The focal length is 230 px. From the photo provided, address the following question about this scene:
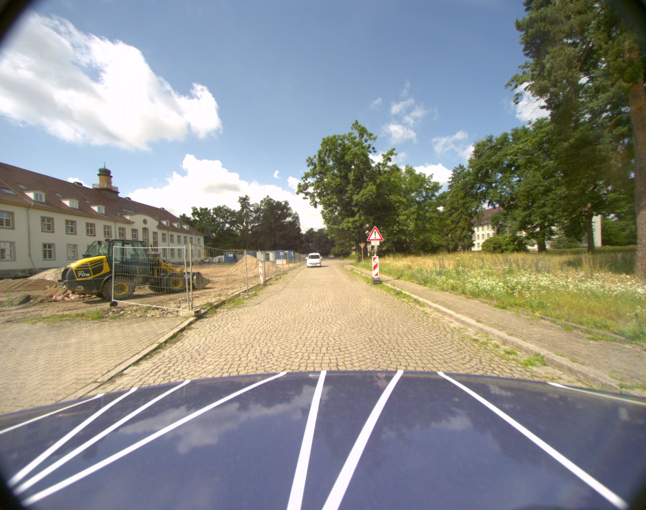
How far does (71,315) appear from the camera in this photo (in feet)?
24.0

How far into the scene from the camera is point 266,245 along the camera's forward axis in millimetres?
78192

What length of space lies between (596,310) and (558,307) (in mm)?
527

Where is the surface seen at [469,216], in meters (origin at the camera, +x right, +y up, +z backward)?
(37.54, 10.48, -58.49)

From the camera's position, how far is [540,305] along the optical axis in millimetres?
5185

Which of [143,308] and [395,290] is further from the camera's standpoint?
[395,290]

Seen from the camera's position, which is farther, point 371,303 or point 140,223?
point 140,223

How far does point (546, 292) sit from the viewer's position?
5464 millimetres

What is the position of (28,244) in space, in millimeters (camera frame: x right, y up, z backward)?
(-38695, 1713, -29716)

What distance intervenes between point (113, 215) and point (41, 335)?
51.8 meters

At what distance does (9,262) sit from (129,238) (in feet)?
59.3

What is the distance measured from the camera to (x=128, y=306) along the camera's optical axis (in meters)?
8.52

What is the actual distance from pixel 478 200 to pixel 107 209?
7475 cm

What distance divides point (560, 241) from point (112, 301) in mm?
92733

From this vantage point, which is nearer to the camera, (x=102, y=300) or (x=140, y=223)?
(x=102, y=300)

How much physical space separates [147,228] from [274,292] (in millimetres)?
54321

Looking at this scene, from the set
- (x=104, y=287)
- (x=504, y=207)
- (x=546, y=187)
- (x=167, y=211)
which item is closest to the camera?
(x=104, y=287)

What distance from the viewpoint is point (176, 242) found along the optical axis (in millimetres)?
60091

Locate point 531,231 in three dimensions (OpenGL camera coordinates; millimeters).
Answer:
(38030, 4763, -41566)

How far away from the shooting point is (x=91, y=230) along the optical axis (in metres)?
38.2

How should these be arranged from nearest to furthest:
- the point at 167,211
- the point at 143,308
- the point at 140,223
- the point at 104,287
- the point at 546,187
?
the point at 143,308, the point at 104,287, the point at 546,187, the point at 140,223, the point at 167,211

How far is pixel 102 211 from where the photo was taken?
41031 millimetres

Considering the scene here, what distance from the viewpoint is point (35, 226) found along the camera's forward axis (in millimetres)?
30532
